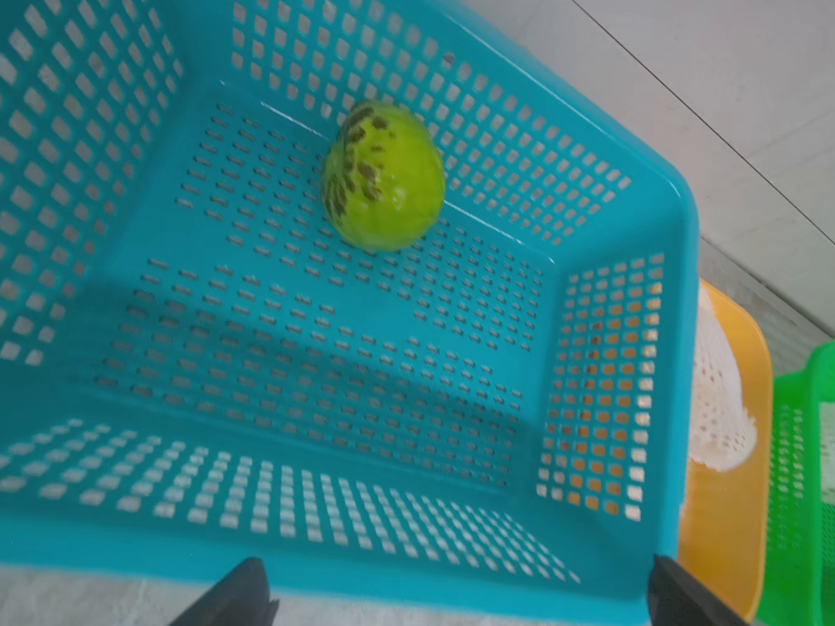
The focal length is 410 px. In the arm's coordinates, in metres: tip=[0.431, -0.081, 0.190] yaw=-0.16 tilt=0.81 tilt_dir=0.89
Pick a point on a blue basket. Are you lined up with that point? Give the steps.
Blue basket: pixel (299, 562)
Spot straight below the gripper: (352, 502)
Gap right in the picture ≈ -0.027 m
Gap up in the picture ≈ -0.011 m
Picture right, in the arm's axes = (cos(yaw), sin(yaw)) = (cos(-0.16), sin(-0.16)) = (0.987, -0.159)
Picture up, in the arm's axes = (-sin(yaw), cos(yaw)) = (0.159, 0.987)
Move = gap right · picture right + gap up · picture up = -0.027 · (0.987, -0.159) + (-0.011) · (0.159, 0.987) = (-0.028, -0.007) m
Goal = tip + move = (0.431, -0.081) + (-0.028, -0.007) = (0.403, -0.088) m
Distance to move = √((-0.028)² + (-0.007)²) = 0.029 m
Lined up (within 0.02 m)? 0.029 ≥ 0.02, so no
